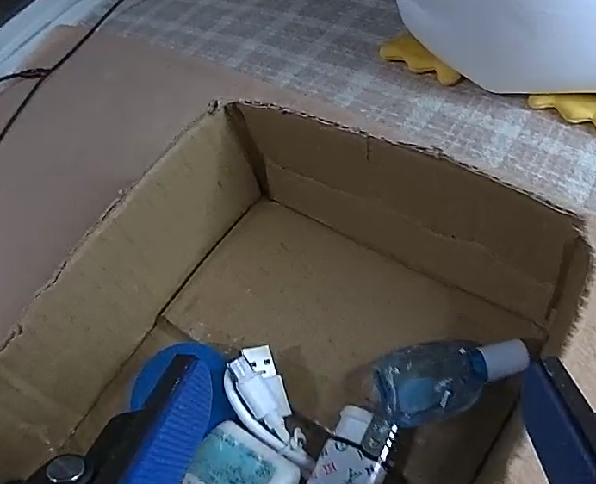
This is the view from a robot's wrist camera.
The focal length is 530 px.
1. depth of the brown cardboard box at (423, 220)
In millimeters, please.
207
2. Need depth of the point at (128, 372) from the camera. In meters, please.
0.234
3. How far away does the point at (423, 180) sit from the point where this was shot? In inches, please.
7.5
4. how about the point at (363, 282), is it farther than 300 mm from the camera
No
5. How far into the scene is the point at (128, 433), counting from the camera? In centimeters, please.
8.8
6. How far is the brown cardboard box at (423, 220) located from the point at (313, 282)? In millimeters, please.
57
